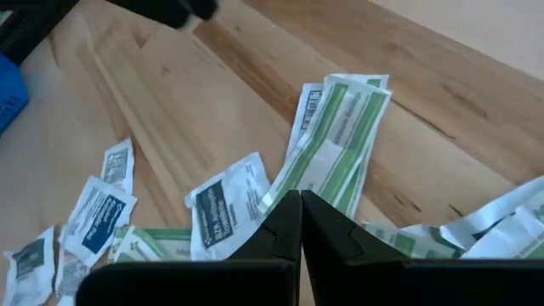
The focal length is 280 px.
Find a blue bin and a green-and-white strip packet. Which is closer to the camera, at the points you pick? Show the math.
Blue bin: pixel (14, 93), depth ≈ 29.3 cm
Green-and-white strip packet: pixel (324, 161), depth ≈ 14.0 cm
Depths: 14.0 < 29.3
Closer: green-and-white strip packet
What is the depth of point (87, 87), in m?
0.269
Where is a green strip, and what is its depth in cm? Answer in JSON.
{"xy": [333, 185], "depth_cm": 13.4}
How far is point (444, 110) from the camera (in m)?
0.129
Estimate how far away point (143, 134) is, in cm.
21.0
